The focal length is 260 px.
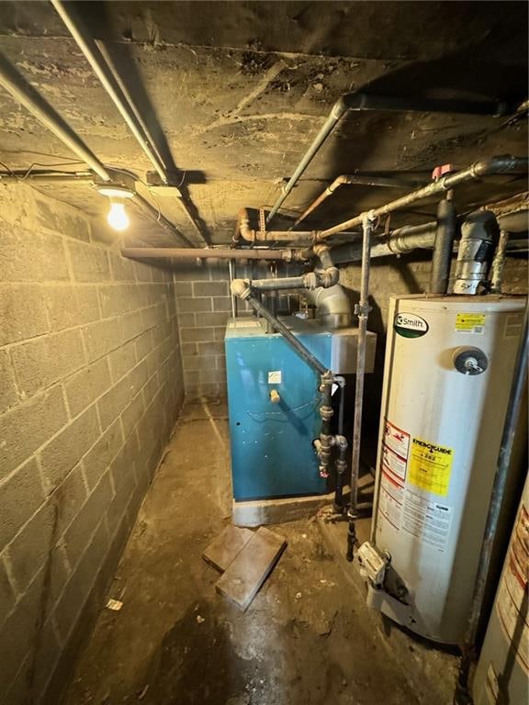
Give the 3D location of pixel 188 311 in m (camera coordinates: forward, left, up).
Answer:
(3.86, 1.13, 0.61)

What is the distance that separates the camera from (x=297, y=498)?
1963 millimetres

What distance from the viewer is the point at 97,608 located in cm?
142

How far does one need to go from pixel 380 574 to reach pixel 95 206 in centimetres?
240

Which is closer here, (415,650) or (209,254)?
(415,650)

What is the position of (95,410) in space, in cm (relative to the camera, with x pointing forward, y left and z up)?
(149, 97, -33)

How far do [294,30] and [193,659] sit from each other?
7.44 ft

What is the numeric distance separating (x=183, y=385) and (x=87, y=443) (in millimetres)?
2619

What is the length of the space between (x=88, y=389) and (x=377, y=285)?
2723 mm

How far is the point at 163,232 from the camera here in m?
2.17

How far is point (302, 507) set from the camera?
196 centimetres

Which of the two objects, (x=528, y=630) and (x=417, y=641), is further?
(x=417, y=641)

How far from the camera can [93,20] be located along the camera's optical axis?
451 millimetres

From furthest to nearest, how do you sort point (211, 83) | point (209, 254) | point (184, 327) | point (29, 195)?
1. point (184, 327)
2. point (209, 254)
3. point (29, 195)
4. point (211, 83)

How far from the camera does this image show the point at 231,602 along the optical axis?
1.48m

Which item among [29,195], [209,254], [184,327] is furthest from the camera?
[184,327]

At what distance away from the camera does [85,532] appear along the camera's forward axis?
4.39 ft

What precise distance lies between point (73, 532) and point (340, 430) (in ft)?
5.11

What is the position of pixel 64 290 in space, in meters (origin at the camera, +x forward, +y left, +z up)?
(1.30, 1.00, 0.31)

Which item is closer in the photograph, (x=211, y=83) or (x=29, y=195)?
(x=211, y=83)

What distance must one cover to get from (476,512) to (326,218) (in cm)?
188

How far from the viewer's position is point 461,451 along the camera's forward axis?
101cm

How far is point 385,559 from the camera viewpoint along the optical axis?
50.5 inches
